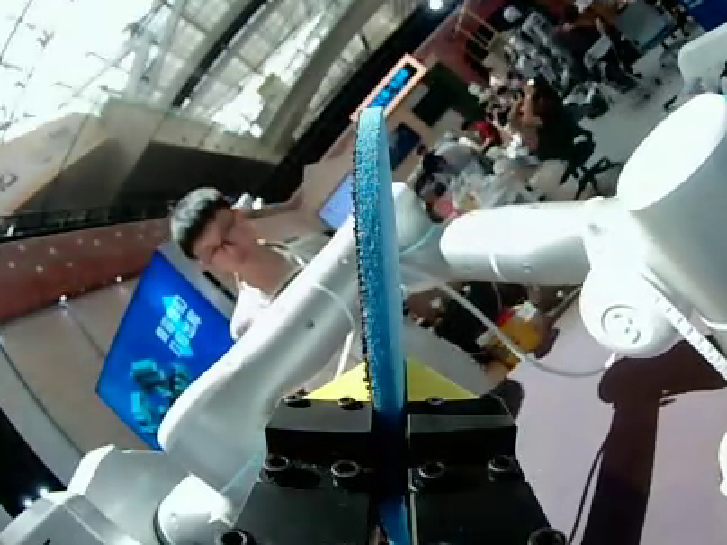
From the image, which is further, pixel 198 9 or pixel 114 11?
pixel 198 9

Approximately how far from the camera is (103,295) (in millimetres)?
2788

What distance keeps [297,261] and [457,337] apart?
5.904 ft

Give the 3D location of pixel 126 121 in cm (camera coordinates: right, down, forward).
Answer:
(-323.7, -188.3, 408.0)

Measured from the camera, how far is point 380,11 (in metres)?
5.636

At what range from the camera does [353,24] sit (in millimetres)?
5558

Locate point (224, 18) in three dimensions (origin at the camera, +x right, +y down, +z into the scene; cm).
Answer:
(-216.5, -363.4, 440.8)

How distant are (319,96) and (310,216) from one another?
2.413 metres

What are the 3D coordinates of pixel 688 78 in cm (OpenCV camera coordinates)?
(123.0, -69.1, 89.3)

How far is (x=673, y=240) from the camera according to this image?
0.148 metres

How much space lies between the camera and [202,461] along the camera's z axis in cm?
33.1

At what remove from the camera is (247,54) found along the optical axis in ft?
17.048

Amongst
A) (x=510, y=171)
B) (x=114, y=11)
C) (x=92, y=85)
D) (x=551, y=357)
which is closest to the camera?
(x=551, y=357)

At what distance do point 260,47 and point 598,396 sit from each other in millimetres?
6503

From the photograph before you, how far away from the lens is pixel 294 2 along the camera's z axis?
5012 millimetres

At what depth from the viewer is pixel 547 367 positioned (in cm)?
77.0

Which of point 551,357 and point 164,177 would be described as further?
point 164,177

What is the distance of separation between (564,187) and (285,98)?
540.5 centimetres

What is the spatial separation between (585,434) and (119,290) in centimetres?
357.1

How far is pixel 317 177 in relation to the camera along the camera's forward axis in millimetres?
7324

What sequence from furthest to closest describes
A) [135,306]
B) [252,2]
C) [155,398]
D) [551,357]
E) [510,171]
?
[252,2] > [510,171] > [155,398] > [135,306] > [551,357]

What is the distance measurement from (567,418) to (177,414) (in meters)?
0.653

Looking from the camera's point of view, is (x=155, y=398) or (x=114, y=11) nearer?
(x=155, y=398)
